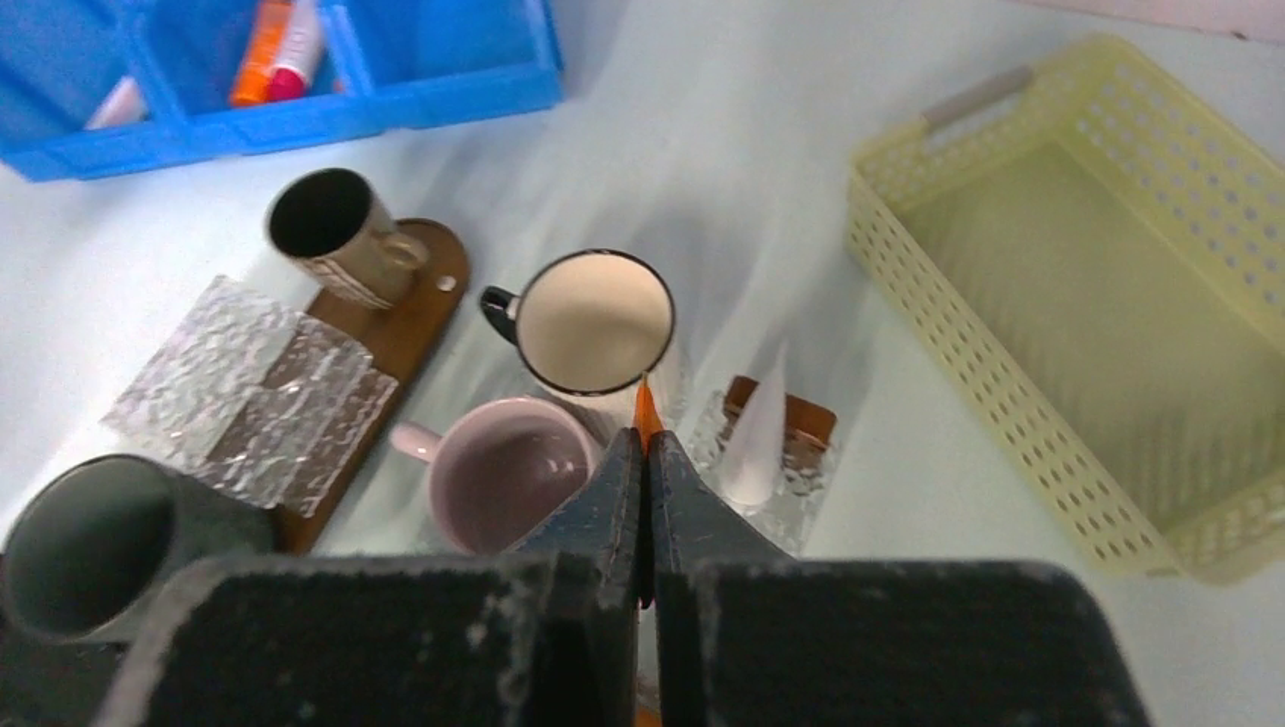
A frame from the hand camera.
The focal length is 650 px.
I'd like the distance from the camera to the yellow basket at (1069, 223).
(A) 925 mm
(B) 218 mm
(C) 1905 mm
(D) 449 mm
D
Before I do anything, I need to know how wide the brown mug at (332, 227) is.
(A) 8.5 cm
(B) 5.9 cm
B
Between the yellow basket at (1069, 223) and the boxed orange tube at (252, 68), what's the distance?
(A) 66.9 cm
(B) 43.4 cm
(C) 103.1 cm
A
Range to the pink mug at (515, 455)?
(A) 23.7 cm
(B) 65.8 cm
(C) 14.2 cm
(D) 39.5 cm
D
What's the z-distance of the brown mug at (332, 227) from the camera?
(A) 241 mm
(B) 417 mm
B
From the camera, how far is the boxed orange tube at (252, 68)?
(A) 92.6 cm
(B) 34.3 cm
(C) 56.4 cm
C
